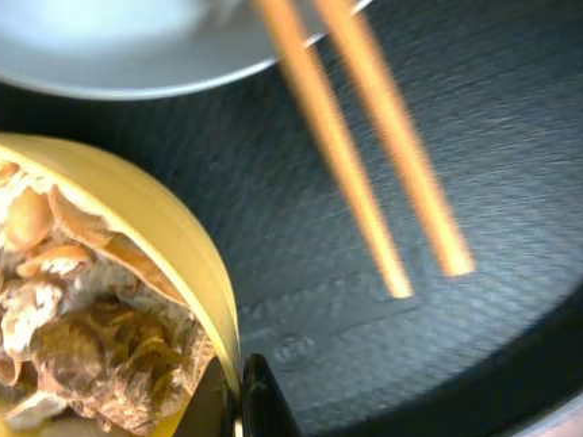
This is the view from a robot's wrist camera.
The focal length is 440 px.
How far is the spot at (333, 27) from me, looking through this camera? Roughly is fine. Reply in plain English.
Looking through the camera, the spot at (333, 27) is about 117 mm away.
What's the distance to the wooden chopsticks at (333, 138) from the camera position? Roughly is fine. Reply in plain English.
The wooden chopsticks at (333, 138) sit 132 mm from the camera.
So how far away from us is the grey-green plate at (107, 33) in this picture? Roughly is fine. Reply in plain English.
The grey-green plate at (107, 33) appears at a camera distance of 115 mm.
So how far away from us is the spot at (378, 342) in this picture? Roughly is fine. Reply in plain English.
The image puts the spot at (378, 342) at a depth of 167 mm.
Of the spot at (562, 351) and the spot at (386, 163), which is a longer way from the camera? Reply in plain English.
Of the spot at (562, 351) and the spot at (386, 163), the one with the larger depth is the spot at (562, 351).
Give me the range from the camera to the spot at (468, 165). Roughly is fine. Reply in plain English.
In camera coordinates, the spot at (468, 165) has a depth of 147 mm.
